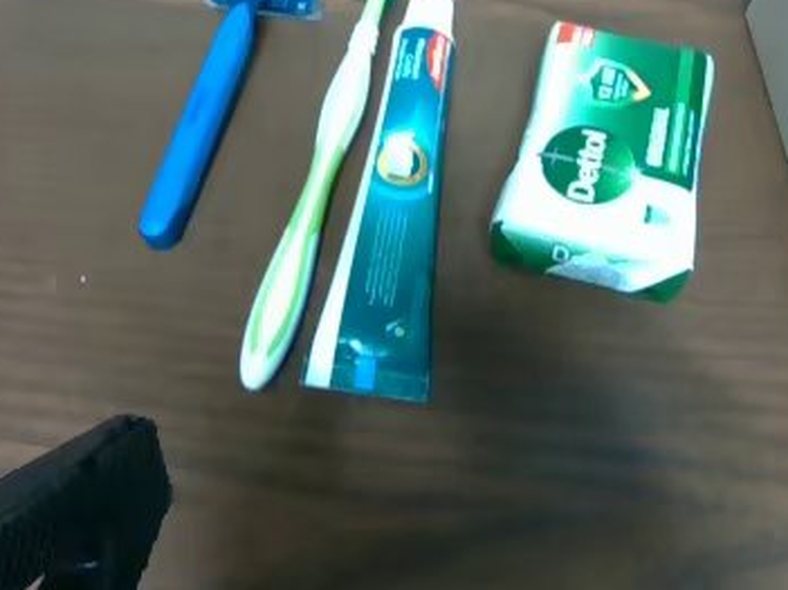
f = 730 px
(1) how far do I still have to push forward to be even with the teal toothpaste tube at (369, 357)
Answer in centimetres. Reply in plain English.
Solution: Counting only the direction the gripper points, the teal toothpaste tube at (369, 357) is ahead of the jaw tips by 9 cm.
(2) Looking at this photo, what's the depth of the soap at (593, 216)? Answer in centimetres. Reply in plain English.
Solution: The range from the camera to the soap at (593, 216) is 20 cm.
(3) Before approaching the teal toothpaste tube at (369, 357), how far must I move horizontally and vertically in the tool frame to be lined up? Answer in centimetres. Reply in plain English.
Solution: To center the teal toothpaste tube at (369, 357) on the tool axis, the gripper moves 3 cm left and 5 cm down.
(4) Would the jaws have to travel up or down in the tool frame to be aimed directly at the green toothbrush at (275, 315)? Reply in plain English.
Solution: In the gripper frame, pointing straight at the green toothbrush at (275, 315) requires the gripper to move down.
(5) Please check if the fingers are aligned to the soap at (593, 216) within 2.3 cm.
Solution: no
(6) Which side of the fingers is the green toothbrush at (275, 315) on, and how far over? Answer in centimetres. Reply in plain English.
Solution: The arm's lateral step to align the jaws with the green toothbrush at (275, 315) is 6 cm left.
